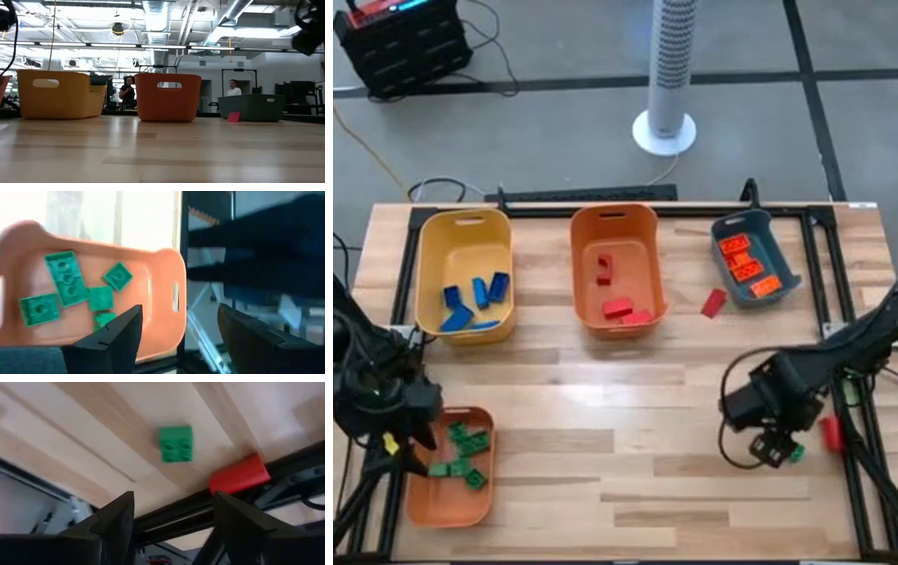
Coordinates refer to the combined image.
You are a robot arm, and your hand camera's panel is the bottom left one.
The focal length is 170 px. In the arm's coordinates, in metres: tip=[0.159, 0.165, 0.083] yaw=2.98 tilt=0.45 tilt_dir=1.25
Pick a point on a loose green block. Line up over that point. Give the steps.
Loose green block: pixel (176, 444)
Where the gripper would land: (173, 422)
Error right in the image ≈ 0.004 m
Error up in the image ≈ -0.014 m
Image right, in the arm's axes = (cos(yaw), sin(yaw)) = (cos(2.98), sin(2.98)) = (-0.987, 0.161)
Image up, in the arm's axes = (-sin(yaw), cos(yaw)) = (-0.161, -0.987)
Move = error right × image right + error up × image up = 0.004 × (-0.987, 0.161) + (-0.014) × (-0.161, -0.987) = (-0.002, 0.014) m
New position = tip + move = (0.159, 0.165) + (-0.002, 0.014) = (0.157, 0.179) m
Distance to move = √((-0.002)² + 0.014²) = 0.014 m
Lined up before moving (within 0.02 m)? 0.014 < 0.02, so yes
